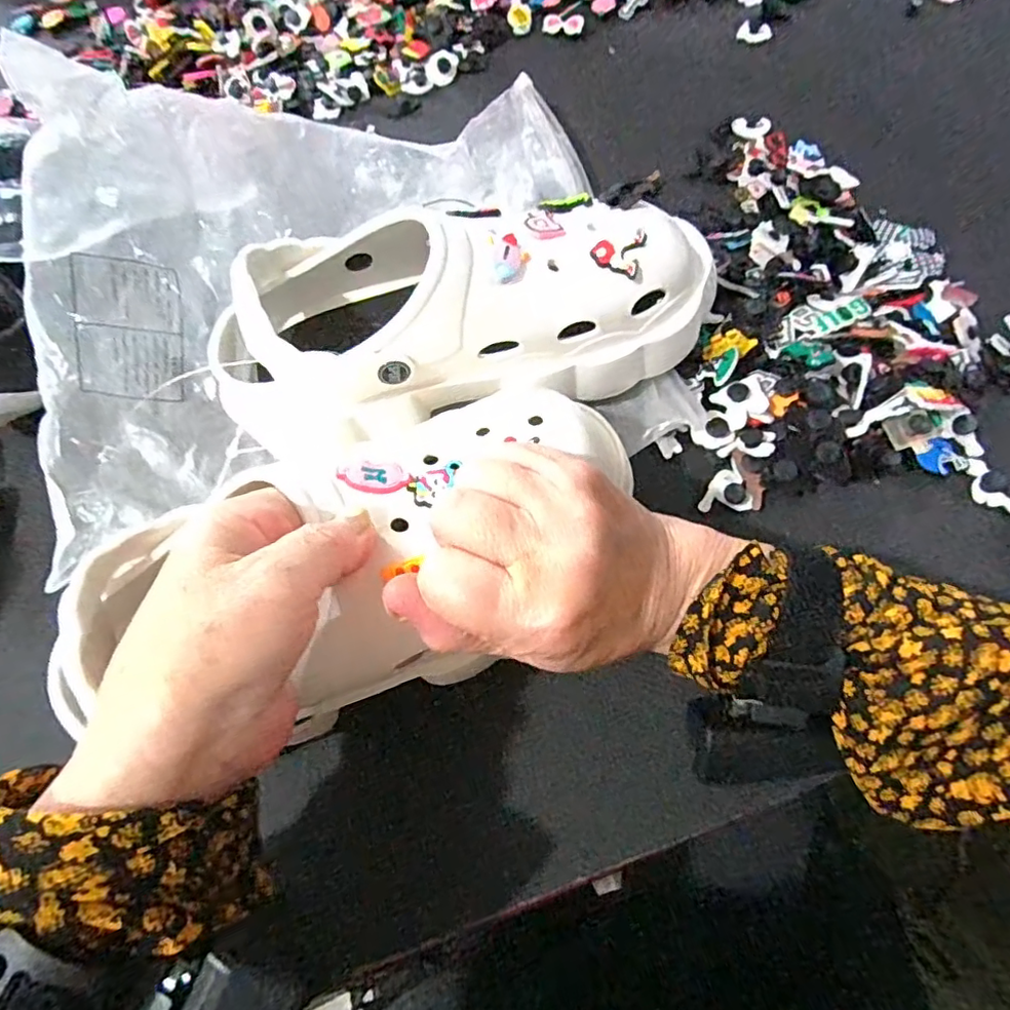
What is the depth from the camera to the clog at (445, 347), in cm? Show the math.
Opposite edges: (207, 360), (715, 267)
Real size across the line of sight ≈ 27.7 cm
Size in the image = √((715 - 207)² + (360 - 267)²) = 516 px
Focal length ≈ 590 px
Distance = focal length × real size / size in the image = 590 × 27.7 / 516 = 31.7 cm
